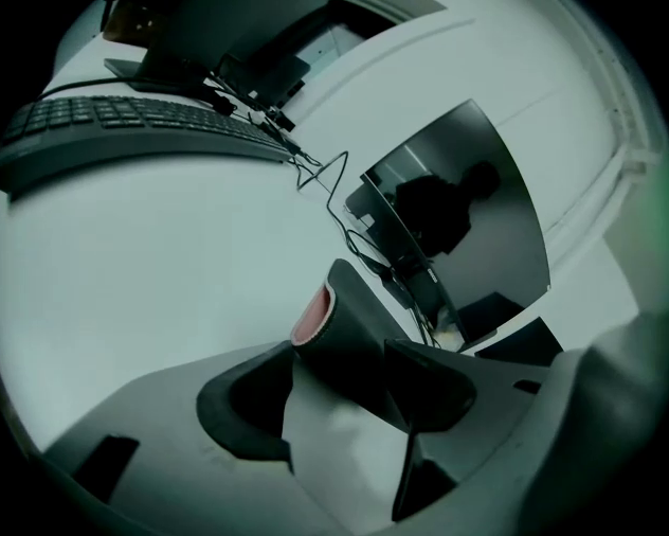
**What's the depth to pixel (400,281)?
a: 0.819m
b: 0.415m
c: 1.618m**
b

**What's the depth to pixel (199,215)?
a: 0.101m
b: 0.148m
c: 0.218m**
a

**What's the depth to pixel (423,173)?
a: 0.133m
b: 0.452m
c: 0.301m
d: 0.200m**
c

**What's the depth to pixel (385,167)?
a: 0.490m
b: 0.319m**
b

